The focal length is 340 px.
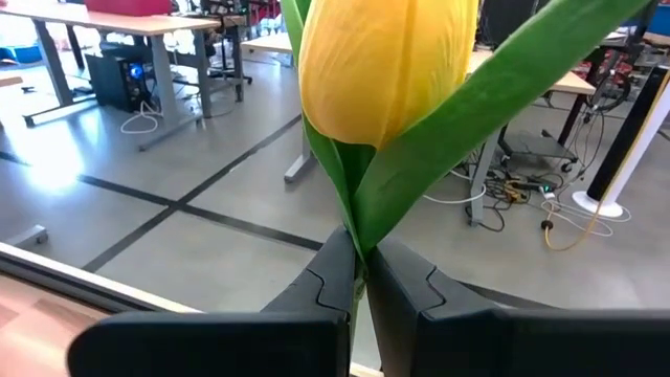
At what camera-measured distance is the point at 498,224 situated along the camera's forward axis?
2050 millimetres

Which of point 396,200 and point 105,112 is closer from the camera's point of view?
point 396,200

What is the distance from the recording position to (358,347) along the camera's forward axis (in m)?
1.351

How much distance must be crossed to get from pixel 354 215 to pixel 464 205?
2270 millimetres

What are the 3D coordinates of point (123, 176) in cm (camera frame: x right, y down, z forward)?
(-138.5, -5.6, 222.9)

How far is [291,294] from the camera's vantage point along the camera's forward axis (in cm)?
6.4

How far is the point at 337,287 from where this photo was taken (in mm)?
66

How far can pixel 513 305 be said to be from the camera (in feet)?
5.014

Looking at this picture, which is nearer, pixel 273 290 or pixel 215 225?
pixel 273 290

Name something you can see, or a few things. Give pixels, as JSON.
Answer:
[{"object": "thin green stem", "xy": [359, 287]}]

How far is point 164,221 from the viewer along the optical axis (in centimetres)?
185.9

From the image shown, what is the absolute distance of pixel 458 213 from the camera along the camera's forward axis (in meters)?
2.125

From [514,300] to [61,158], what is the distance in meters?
2.935

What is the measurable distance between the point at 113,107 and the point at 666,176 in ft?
16.014

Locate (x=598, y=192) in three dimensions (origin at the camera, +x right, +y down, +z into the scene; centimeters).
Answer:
(177.4, 4.8, 225.8)

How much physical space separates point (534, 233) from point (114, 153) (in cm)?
288.4

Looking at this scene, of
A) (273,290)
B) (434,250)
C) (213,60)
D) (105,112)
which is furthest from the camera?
(213,60)

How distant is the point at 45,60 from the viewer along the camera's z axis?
113.96 inches
